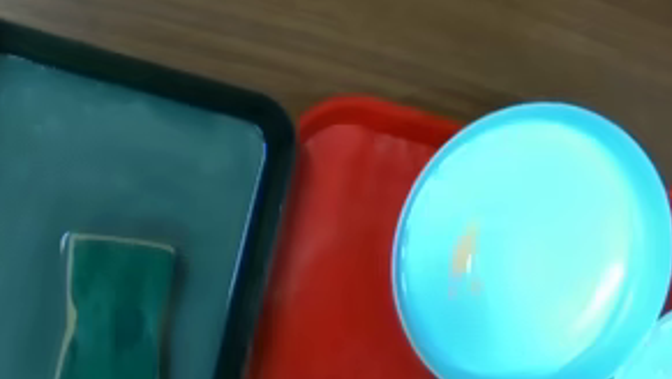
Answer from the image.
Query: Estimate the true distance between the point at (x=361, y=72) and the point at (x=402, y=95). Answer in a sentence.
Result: My estimate is 0.030 m.
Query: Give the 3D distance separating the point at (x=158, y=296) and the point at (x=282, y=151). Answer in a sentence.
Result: They're about 0.104 m apart.
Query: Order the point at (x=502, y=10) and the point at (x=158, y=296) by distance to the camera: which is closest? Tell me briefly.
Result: Closer: the point at (x=158, y=296)
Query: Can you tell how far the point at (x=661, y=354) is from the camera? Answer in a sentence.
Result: The camera is 0.501 m from the point at (x=661, y=354).
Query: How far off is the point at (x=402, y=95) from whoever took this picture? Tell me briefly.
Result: Somewhere near 0.468 m.
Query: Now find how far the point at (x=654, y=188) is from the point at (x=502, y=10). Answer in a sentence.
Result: My estimate is 0.144 m.
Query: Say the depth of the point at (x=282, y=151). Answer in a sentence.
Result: Its depth is about 0.416 m.
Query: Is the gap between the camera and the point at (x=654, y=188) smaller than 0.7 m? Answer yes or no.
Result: yes
